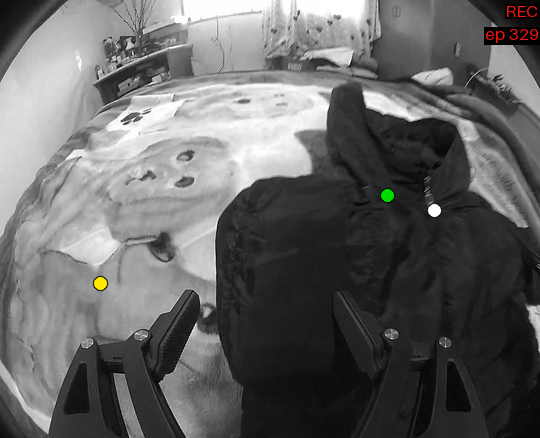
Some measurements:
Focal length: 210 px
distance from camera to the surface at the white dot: 21 centimeters
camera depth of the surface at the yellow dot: 19 centimeters
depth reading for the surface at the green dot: 21 centimeters
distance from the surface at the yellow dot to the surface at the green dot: 37 centimeters
